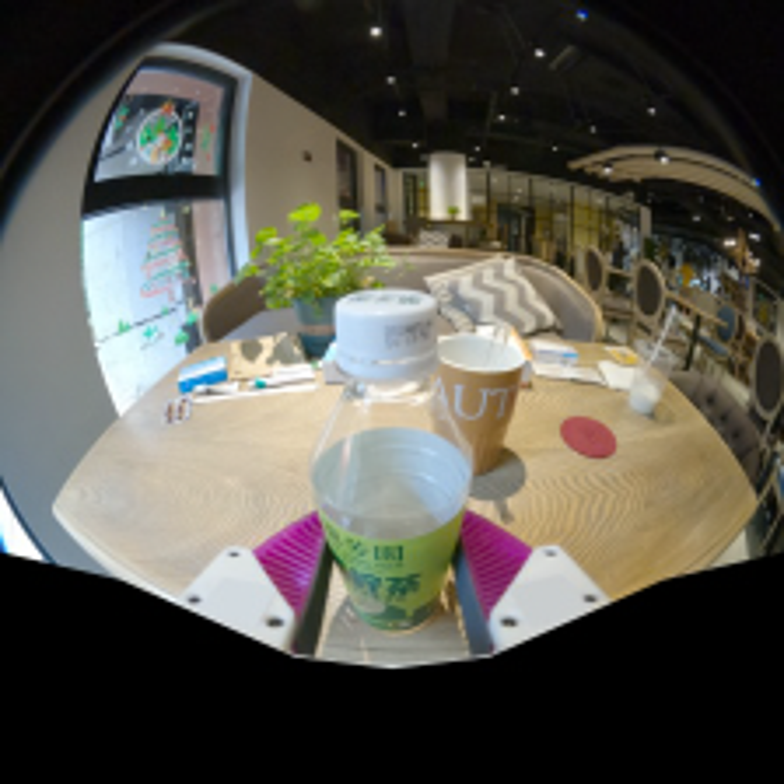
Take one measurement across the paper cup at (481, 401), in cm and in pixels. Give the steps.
Actual size ~ 14.0 cm
Edges: (481, 337), (481, 470)
Apparent size = 470 - 337 = 133 px
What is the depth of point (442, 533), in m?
0.092
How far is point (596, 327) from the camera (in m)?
1.015
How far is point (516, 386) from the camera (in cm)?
25.9
